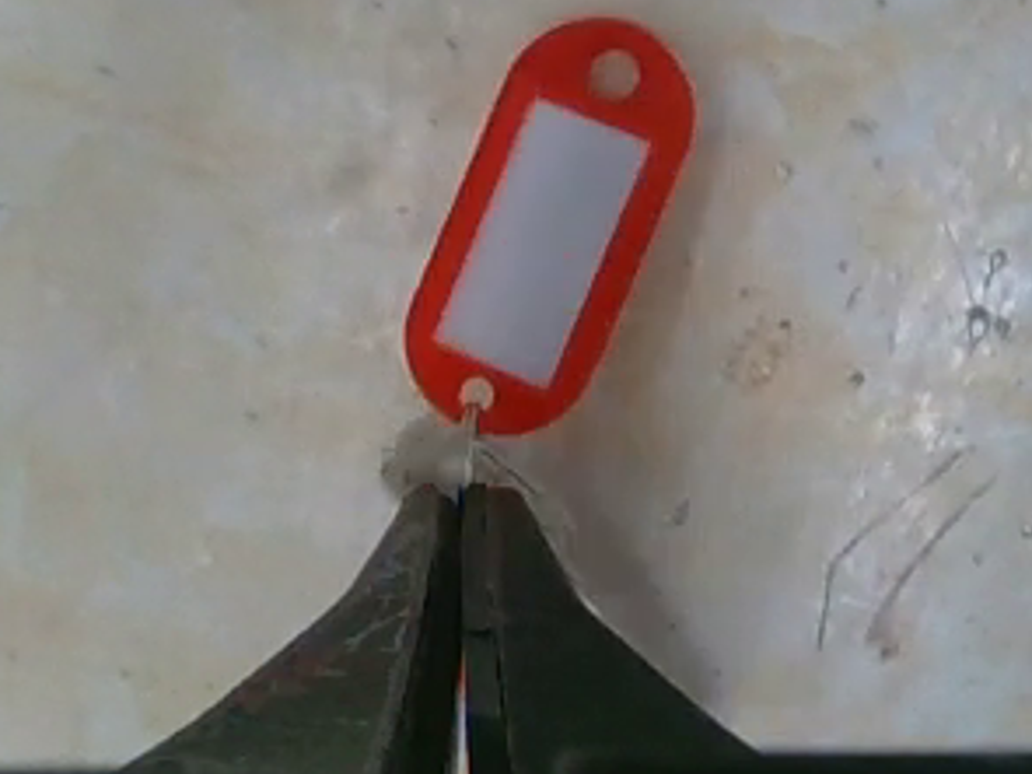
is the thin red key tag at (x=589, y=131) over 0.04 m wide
no

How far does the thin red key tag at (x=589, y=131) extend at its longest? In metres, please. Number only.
0.05

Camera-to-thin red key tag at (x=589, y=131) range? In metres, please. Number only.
0.15

